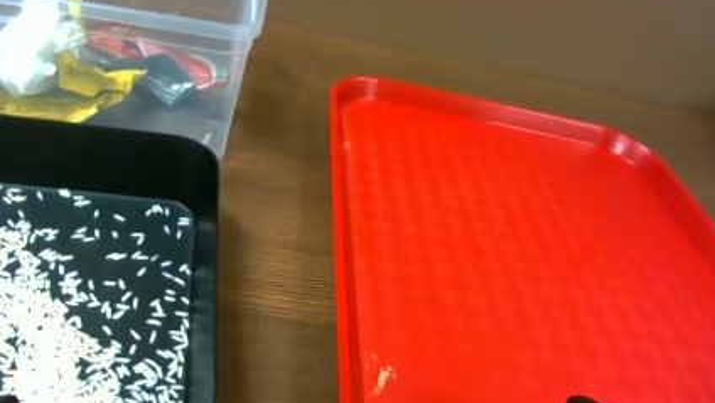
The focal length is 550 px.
Input: Report the depth value at point (167,83).
Output: About 30.7 cm.
Input: How far away from the viewer does point (312,385) sit?
Output: Its depth is about 25.3 cm.
Input: What's the distance from my viewpoint to point (710,63)?
Output: Looks like 64.2 cm.
